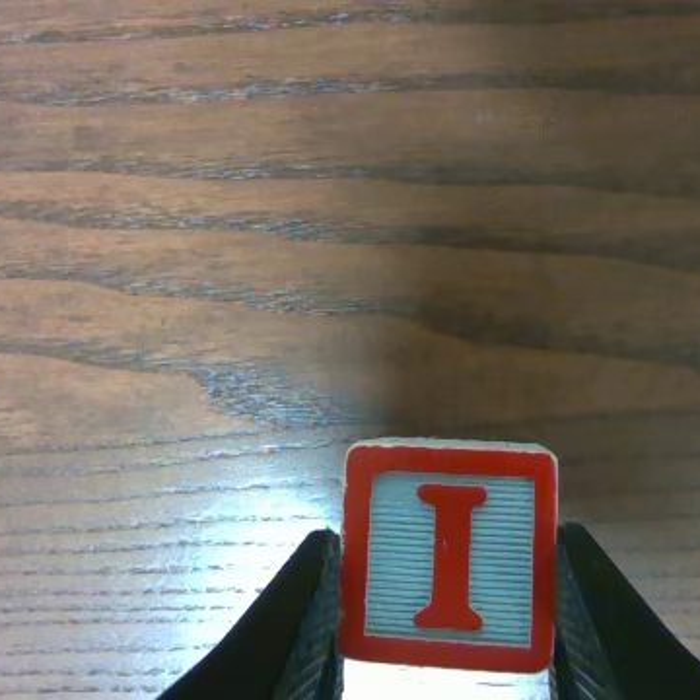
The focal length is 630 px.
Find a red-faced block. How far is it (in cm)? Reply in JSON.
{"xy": [452, 502], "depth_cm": 8.5}
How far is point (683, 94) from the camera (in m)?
0.113
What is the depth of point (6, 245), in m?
0.122
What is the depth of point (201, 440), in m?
0.121
